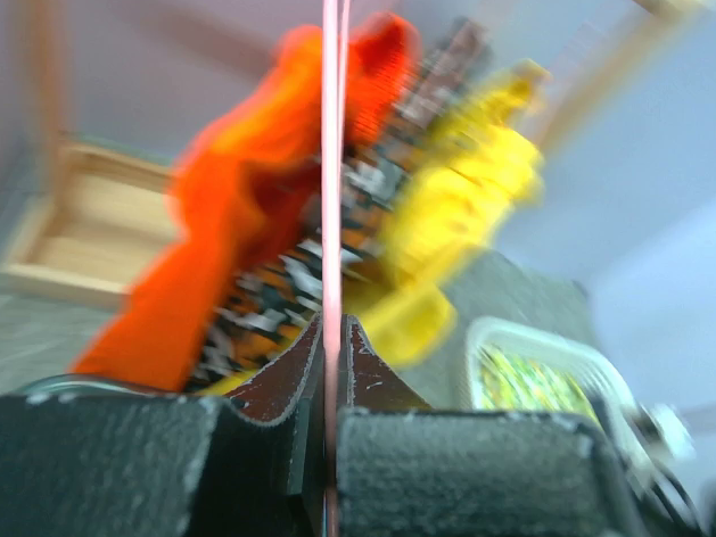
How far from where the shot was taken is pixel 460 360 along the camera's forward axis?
800 mm

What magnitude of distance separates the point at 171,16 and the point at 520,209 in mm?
697

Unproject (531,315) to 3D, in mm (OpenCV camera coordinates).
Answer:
(370, 101, 950)

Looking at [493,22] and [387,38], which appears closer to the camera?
[387,38]

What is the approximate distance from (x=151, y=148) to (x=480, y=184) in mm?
623

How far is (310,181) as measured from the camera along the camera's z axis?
1.290 ft

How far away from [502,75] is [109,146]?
640 mm

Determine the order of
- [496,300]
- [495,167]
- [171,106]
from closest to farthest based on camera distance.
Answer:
[495,167]
[171,106]
[496,300]

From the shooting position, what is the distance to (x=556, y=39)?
0.611 meters

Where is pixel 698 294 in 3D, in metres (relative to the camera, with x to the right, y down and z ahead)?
(0.680, 0.051, 0.881)

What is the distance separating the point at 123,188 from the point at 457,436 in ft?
2.539

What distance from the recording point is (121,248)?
641mm

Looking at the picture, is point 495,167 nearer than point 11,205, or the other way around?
point 495,167

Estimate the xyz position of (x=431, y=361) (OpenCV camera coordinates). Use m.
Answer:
(0.129, 0.161, 0.773)

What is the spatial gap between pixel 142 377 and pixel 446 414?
1.675 feet

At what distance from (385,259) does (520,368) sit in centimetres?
51.9

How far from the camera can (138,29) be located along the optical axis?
1.994 feet

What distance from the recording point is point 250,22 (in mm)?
606

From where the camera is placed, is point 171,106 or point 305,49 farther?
point 171,106

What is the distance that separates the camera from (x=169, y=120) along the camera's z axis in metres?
0.729

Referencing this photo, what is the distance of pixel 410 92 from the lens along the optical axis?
1.552 ft

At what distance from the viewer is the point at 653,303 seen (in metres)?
0.959

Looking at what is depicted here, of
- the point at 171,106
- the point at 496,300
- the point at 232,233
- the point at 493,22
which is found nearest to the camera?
the point at 232,233
